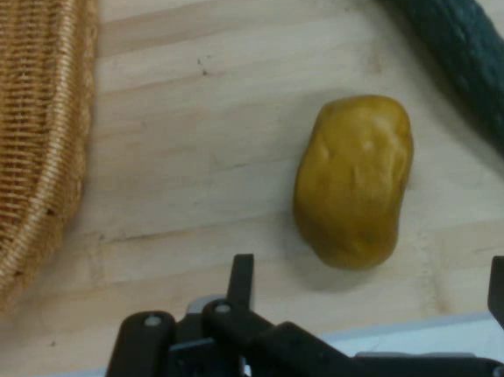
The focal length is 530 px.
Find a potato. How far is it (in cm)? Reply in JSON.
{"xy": [354, 179], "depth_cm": 25.5}
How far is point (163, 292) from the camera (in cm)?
30.9
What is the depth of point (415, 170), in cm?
30.2
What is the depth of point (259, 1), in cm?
33.2
